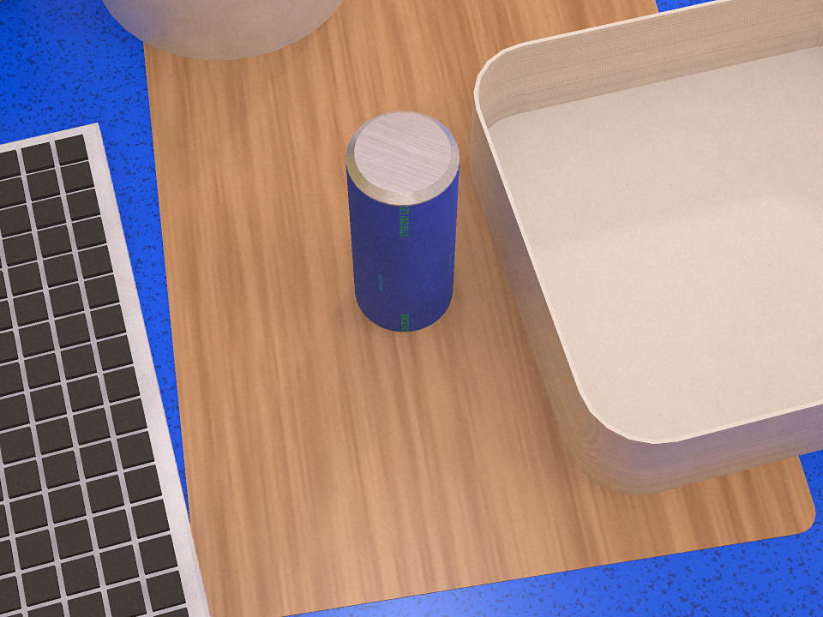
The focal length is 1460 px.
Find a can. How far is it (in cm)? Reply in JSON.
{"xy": [403, 218], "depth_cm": 67.9}
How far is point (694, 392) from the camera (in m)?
0.763
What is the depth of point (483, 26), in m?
0.883
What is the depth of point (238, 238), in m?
0.812
